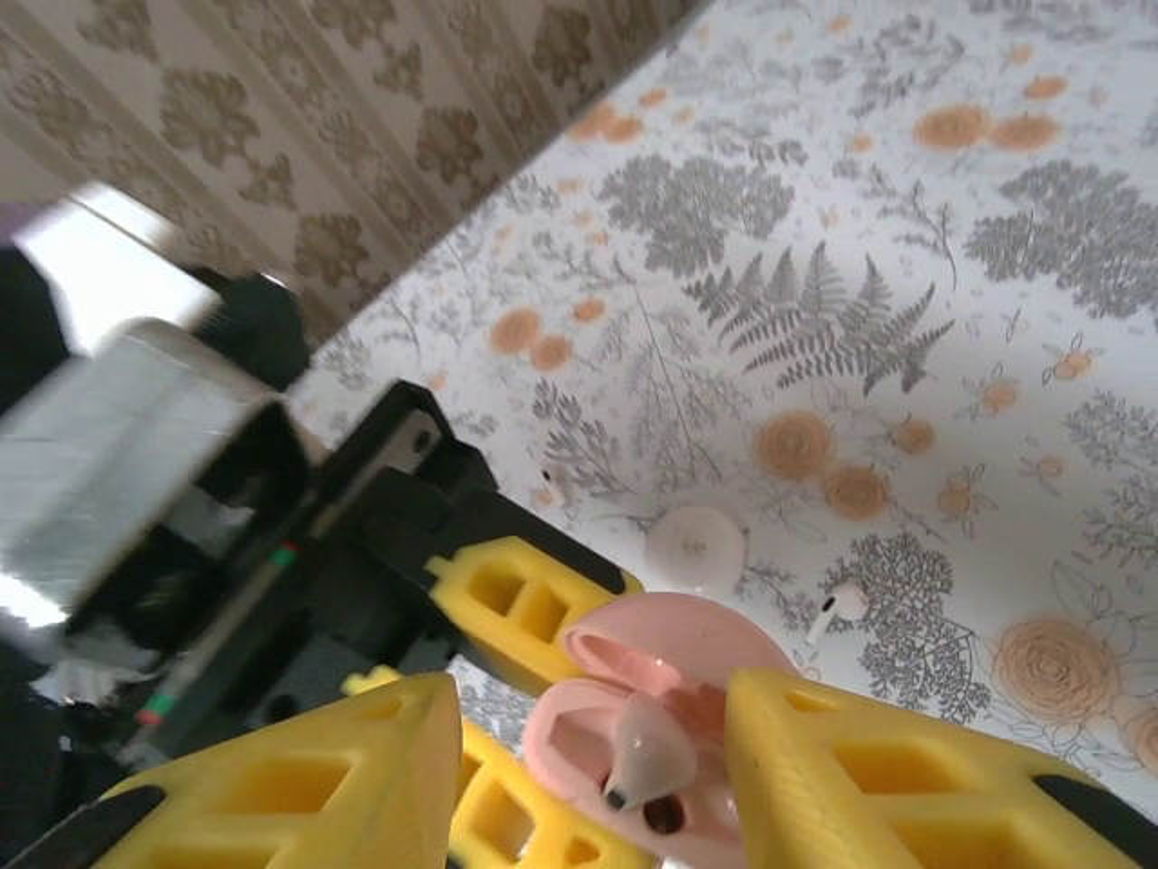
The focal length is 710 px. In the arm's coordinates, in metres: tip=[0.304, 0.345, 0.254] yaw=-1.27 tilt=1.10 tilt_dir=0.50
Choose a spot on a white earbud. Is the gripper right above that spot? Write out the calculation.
White earbud: pixel (836, 607)
Going straight down, the gripper lands at: (668, 753)
Offset right in the image ≈ 0.027 m
Offset up in the image ≈ 0.091 m
Image right, in the arm's axes = (cos(yaw), sin(yaw)) = (cos(-1.27), sin(-1.27)) = (0.296, -0.955)
Image up, in the arm's axes = (-sin(yaw), cos(yaw)) = (0.955, 0.296)
Move = offset right · image right + offset up · image up = 0.027 · (0.296, -0.955) + 0.091 · (0.955, 0.296) = (0.095, 0.001) m
New position = tip + move = (0.304, 0.345) + (0.095, 0.001) = (0.399, 0.346) m
Length of the move = √(0.095² + 0.001²) = 0.095 m
Lined up (within 0.02 m)? 0.095 ≥ 0.02, so no
